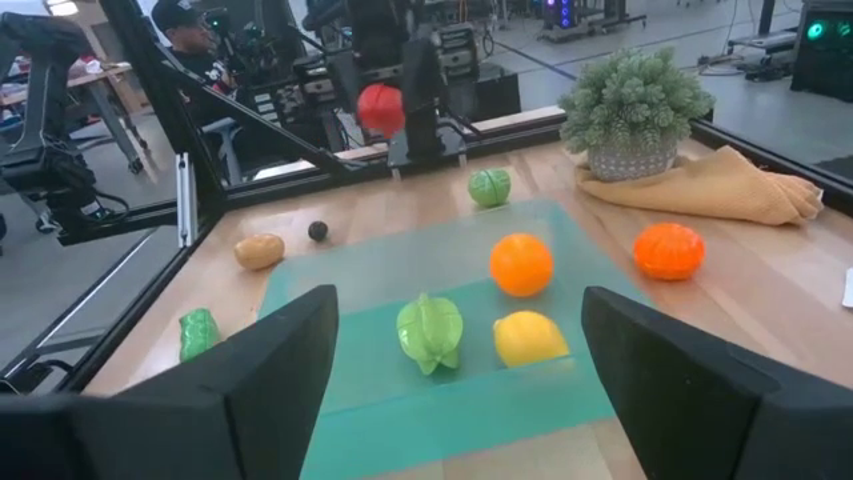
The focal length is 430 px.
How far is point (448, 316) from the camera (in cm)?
32.6
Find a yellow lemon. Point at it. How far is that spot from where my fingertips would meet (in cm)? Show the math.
Where the fingertips would meet: at (467, 311), depth ~ 10.9 cm
Yellow lemon: at (528, 338), depth ~ 29.1 cm
Ahead = object depth - fingertip depth = 29.1 - 10.9 = 18.2 cm
Right of the fingertips ~ 5.9 cm
Down from the fingertips ~ 4.9 cm
Distance = sqrt(ahead**2 + right**2 + down**2) = sqrt(18.2**2 + 5.9**2 + 4.9**2) = 19.7 cm
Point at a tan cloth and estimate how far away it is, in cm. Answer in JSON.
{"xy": [715, 186], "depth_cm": 42.2}
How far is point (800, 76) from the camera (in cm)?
268.4
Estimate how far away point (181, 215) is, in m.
0.64
